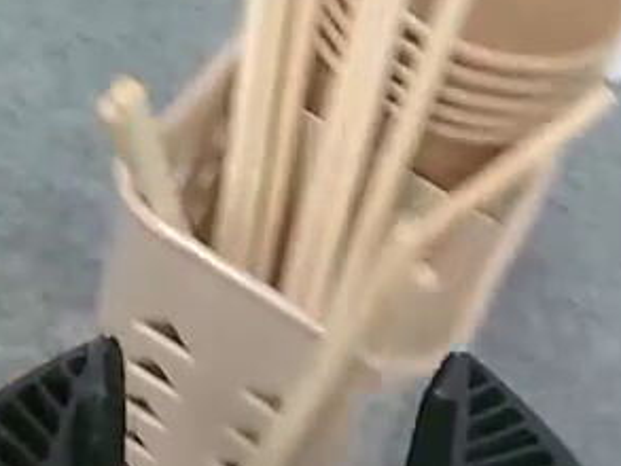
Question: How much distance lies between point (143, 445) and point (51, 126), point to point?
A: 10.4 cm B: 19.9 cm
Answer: B

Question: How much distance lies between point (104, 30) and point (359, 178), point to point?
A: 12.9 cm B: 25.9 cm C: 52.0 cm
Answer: B

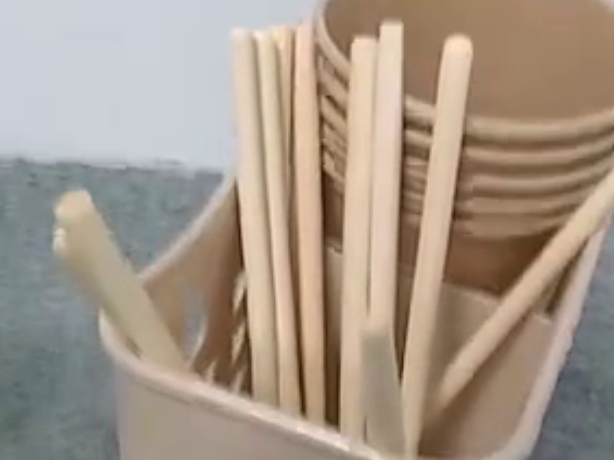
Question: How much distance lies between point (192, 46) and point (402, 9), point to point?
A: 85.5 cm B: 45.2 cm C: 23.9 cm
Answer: C

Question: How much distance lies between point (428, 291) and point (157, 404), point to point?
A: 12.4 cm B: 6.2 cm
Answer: B

